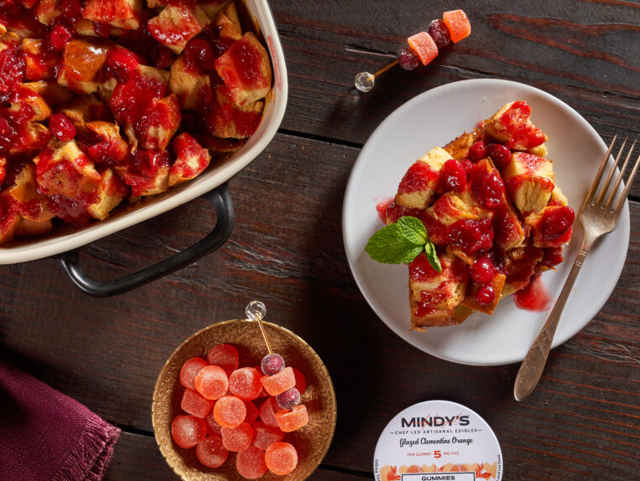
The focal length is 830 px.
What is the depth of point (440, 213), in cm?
45.4
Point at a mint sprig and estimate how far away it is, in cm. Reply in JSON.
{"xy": [403, 243], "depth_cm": 45.4}
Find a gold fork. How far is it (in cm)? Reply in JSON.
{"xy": [595, 228], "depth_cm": 48.8}
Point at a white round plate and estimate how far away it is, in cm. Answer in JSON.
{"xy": [440, 130], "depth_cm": 49.3}
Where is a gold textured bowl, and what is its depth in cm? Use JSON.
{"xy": [248, 357], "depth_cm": 51.9}
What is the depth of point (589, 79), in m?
0.514
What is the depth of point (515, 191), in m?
0.455
